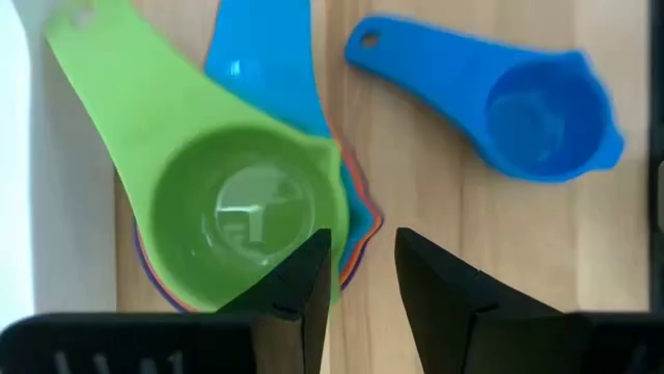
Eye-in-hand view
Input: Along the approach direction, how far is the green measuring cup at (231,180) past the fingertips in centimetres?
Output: 3.5
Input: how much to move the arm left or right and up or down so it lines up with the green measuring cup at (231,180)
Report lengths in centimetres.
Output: 5.3 left, 1.2 up
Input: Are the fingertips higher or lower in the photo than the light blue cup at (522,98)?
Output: lower
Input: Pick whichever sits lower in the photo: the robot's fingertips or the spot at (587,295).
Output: the spot at (587,295)
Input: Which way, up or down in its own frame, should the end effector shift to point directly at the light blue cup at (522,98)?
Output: up
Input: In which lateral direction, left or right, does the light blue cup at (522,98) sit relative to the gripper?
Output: right
